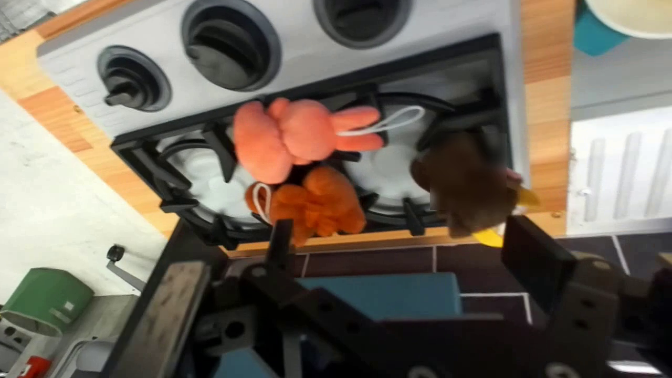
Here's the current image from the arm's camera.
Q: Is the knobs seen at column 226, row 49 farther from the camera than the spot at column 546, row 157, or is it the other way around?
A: The spot at column 546, row 157
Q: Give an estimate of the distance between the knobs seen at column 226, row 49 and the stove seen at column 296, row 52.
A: About 38 mm
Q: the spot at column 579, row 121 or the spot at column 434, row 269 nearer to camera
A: The spot at column 579, row 121
